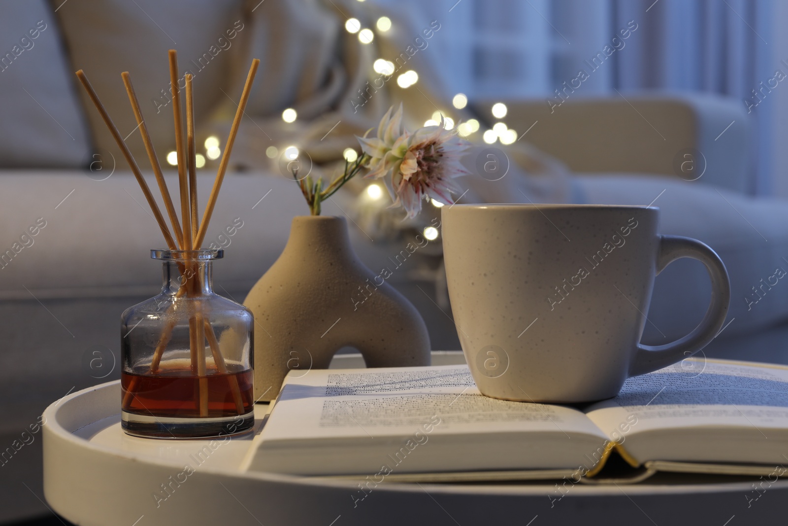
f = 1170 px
> Which is farther away in this picture, the white ceramic mug at (565, 297) or the beige ceramic vase at (327, 309)?
beige ceramic vase
> What's the depth of the mug rim at (553, 206) in this frame, in metres? Number only.
0.517
> Order the glass bottle at (187, 356) and point (271, 290) by distance to the camera: which is closest?
glass bottle at (187, 356)
